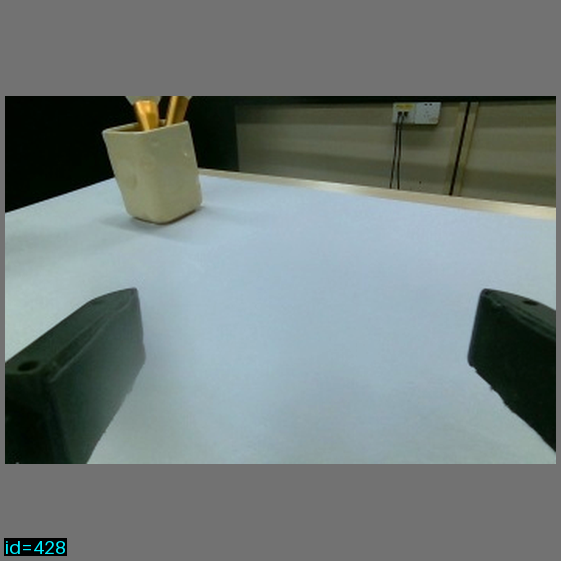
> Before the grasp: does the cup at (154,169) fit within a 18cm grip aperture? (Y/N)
Y
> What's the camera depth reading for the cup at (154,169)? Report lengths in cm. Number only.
37.7
